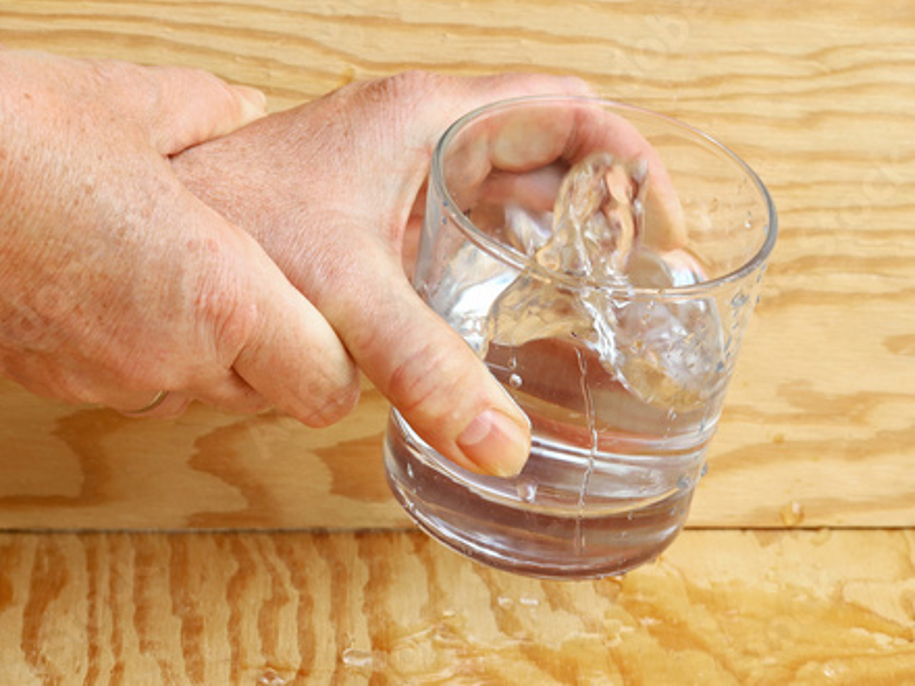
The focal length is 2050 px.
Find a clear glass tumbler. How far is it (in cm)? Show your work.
Position in the image: (585, 333)
Opposite edges: (552, 574), (614, 104)
Size in the image = sqrt((614 - 552)^2 + (574 - 104)^2) = 474 px
True size: about 11.6 cm
Distance = focal length * true size / size in the image = 2050 * 11.6 / 474 = 50.2 cm
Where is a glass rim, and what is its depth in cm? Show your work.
Position in the image: (585, 281)
Opposite edges: (431, 169), (772, 240)
Size in the image = sqrt((772 - 431)^2 + (240 - 169)^2) = 348 px
True size: about 7.9 cm
Distance = focal length * true size / size in the image = 2050 * 7.9 / 348 = 46.5 cm
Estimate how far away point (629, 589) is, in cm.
60.8
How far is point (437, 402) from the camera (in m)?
0.479
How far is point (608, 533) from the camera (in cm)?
50.6
